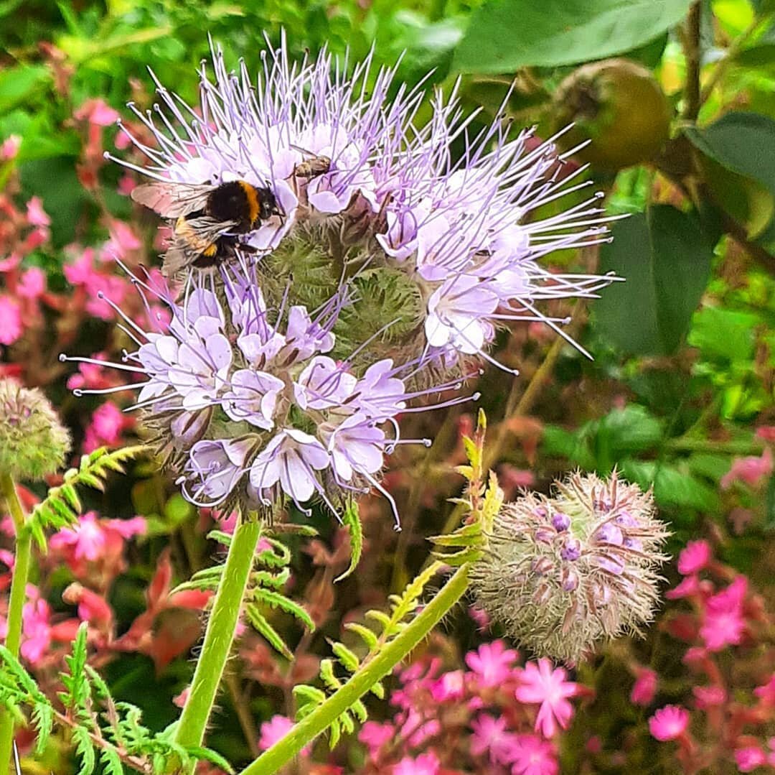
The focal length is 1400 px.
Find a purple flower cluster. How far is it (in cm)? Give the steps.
Location: (335, 274)
Edge pixels: (180, 480), (458, 108)
Apparent span = √((458 − 180)² + (480 − 108)²) = 464 px
True span ≈ 5.0 cm
Distance from the camera = focal length × true span ÷ apparent span = 1400 × 5.0 ÷ 464 = 15.1 cm
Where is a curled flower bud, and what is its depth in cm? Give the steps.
Location: (572, 565)
Edge pixels: (494, 620), (653, 511)
Apparent span = √((653 − 494)² + (620 − 511)²) = 193 px
True span ≈ 2.3 cm
Distance from the camera = focal length × true span ÷ apparent span = 1400 × 2.3 ÷ 193 = 16.7 cm
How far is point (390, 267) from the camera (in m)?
0.15
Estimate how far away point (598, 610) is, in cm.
16.2
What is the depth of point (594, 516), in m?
0.17
